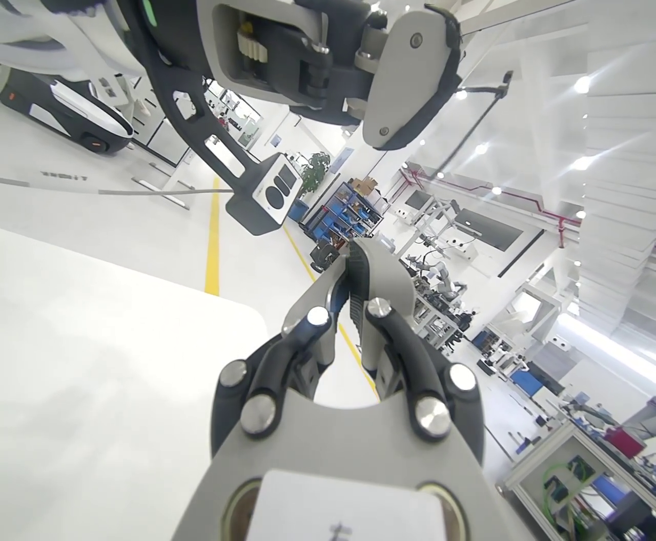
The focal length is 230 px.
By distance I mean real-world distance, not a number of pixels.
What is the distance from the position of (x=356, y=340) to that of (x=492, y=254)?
443.00 inches

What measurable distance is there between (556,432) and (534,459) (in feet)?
1.071

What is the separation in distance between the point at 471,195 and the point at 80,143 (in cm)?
1277.4

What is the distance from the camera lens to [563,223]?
31.175 ft

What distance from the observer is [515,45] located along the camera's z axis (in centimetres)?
563.7

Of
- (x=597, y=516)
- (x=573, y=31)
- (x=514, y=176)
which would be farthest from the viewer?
(x=514, y=176)

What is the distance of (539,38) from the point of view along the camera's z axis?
5.193 metres

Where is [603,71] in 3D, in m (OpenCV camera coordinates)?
(5.567, -3.934, 4.917)

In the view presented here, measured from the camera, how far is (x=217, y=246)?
2.198 metres

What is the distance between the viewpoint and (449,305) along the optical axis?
3.987 metres

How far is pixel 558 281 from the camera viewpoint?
10165mm

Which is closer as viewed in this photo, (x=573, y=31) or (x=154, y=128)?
(x=154, y=128)

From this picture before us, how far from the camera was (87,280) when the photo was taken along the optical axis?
37.2cm

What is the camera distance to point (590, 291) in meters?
9.605

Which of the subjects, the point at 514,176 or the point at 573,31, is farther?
the point at 514,176

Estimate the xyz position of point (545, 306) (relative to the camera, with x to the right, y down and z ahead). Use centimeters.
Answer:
(846.7, 227.2, 977.8)

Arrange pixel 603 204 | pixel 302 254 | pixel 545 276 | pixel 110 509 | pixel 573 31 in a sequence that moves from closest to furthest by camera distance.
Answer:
pixel 110 509
pixel 302 254
pixel 573 31
pixel 603 204
pixel 545 276

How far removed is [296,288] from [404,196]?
9137 millimetres

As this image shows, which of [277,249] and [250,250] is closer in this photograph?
[250,250]

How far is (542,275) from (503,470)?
34.465ft

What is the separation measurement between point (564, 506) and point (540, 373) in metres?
9.771

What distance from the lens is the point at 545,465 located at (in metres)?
2.033

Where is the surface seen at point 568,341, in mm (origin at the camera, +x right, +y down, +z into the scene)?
(9125, 3683, 9470)
